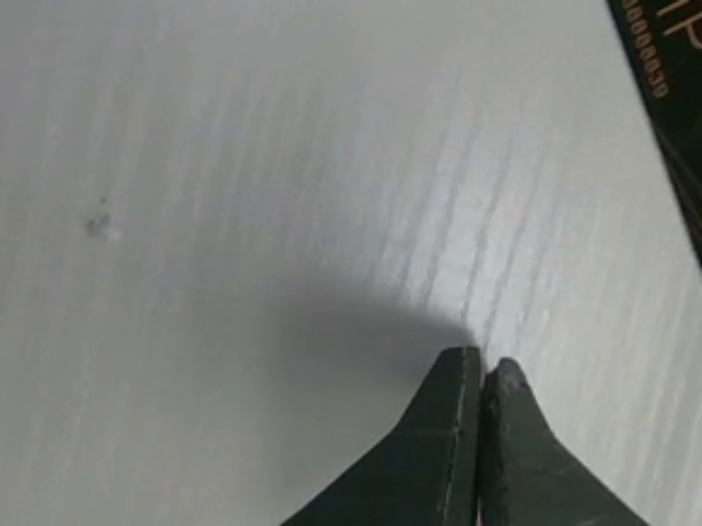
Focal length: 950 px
the spot at (148, 380) depth from viewpoint (cm) = 13.9
the spot at (109, 377) camera distance (cm) = 13.7
the spot at (312, 288) z distance from camera (cm) = 14.2
distance camera to the spot at (215, 271) (cm) = 13.8
the spot at (22, 136) camera depth (cm) = 12.8
the spot at (104, 353) distance to camera (cm) = 13.7
est. distance the spot at (276, 78) to the spot at (215, 271) (cm) = 2.9
